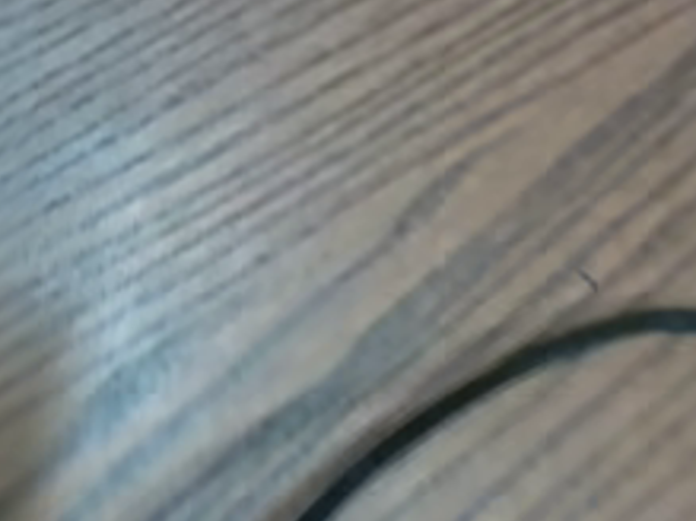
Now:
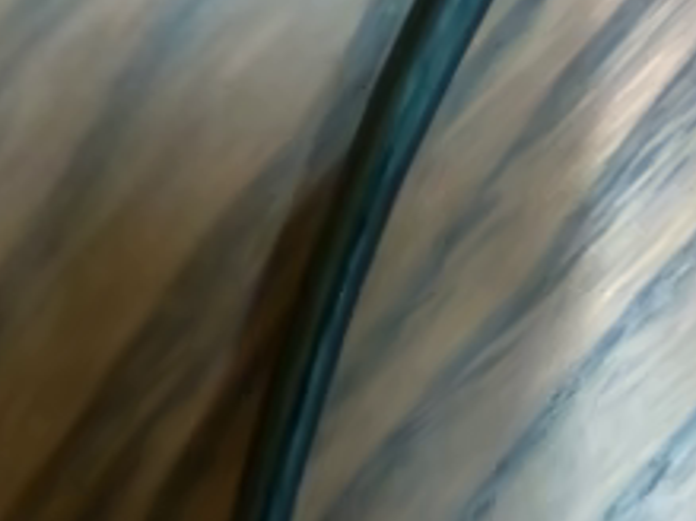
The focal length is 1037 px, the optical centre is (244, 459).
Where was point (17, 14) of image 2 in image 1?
[226, 305]
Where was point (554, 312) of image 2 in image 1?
[402, 474]
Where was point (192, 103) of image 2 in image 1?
[284, 357]
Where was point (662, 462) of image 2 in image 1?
out of view
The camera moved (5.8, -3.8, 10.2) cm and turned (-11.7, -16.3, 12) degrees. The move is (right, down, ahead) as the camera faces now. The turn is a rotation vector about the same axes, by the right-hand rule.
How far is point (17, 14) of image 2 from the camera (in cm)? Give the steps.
Match in image 1: (226, 305)
Lens distortion: small
Corrected for the turn = (226, 305) rotated by (11.7, 16.3, -12) degrees = (475, 45)
Parallax in x = 475 - 17 = 458 px
Pixels from centre = 475 - 244 = 231 px
Depth = (focal length × move right - pixels from centre × move ahead) / parallax = (1037 × 5.8 - 231 × 10.2) / 458 = (6014.6 - 2356.2) / 458 = 3658.4 / 458 = 8.0 cm
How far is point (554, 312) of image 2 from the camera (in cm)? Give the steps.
Match in image 1: (402, 474)
Lens distortion: small
Corrected for the turn = (402, 474) rotated by (11.7, 16.3, -12) degrees = (709, 181)
Parallax in x = 709 - 554 = 155 px
Pixels from centre = 709 - 244 = 465 px
Depth = (focal length × move right - pixels from centre × move ahead) / parallax = (1037 × 5.8 - 465 × 10.2) / 155 = (6014.6 - 4743) / 155 = 1271.6 / 155 = 8.2 cm
